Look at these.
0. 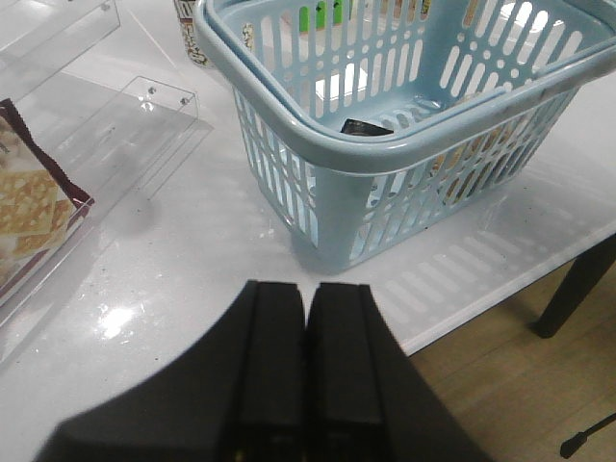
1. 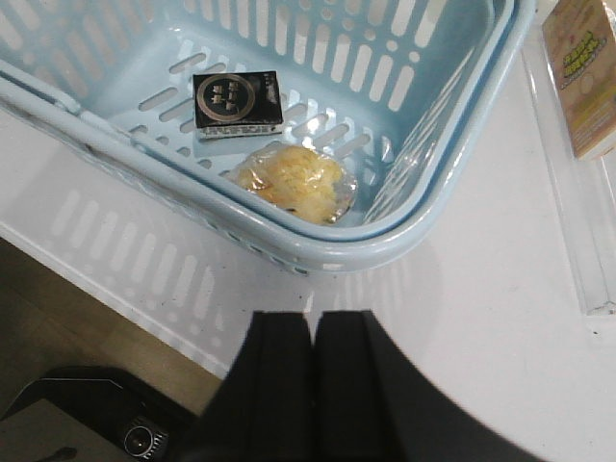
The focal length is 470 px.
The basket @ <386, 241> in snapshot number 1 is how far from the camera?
about 8.2 in

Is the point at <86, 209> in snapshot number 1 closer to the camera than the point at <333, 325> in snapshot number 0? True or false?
false

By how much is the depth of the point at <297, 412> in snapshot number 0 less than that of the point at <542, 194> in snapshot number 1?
14.2 in

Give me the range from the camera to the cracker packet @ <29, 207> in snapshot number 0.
about 15.5 in

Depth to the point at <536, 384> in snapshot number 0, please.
about 46.3 in

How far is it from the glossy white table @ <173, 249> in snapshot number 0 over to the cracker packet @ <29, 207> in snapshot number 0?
about 4.8 in

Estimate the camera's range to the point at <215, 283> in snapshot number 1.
about 15.1 in

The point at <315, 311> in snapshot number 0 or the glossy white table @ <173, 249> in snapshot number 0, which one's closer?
the point at <315, 311> in snapshot number 0

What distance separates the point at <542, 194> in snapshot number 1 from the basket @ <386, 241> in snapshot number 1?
about 11.4 in

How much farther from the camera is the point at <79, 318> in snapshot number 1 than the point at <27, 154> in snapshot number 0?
29.3 in

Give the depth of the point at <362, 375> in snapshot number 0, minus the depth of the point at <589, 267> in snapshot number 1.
-13.0 in

